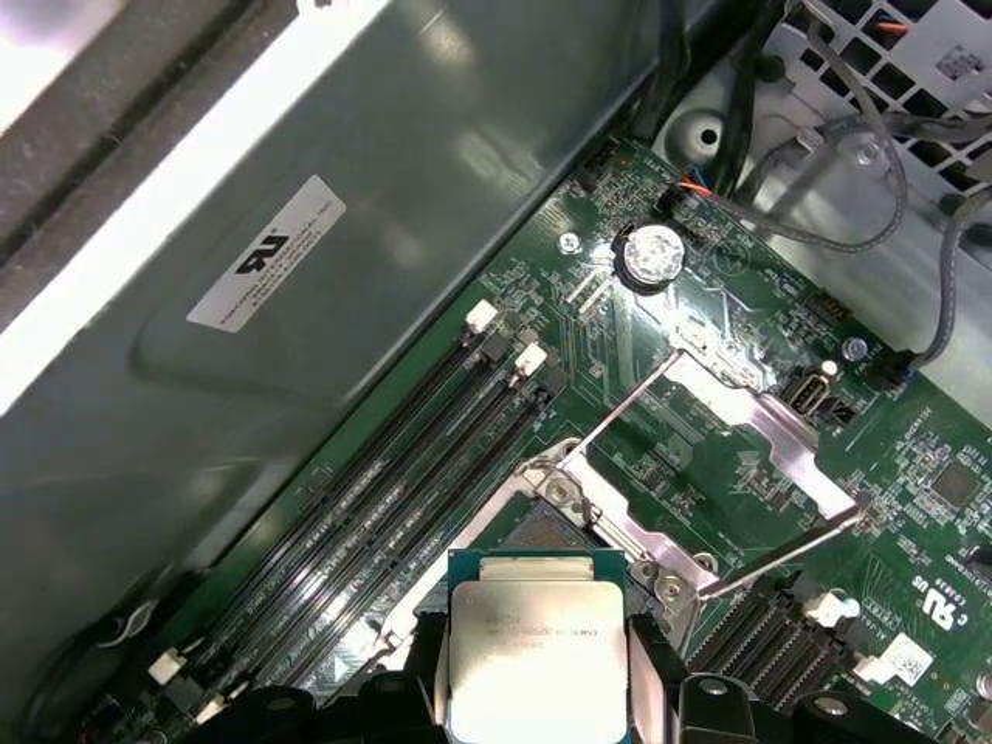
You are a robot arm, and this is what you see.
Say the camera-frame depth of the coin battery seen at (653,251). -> 20.2 cm
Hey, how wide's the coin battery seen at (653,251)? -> 2.4 cm
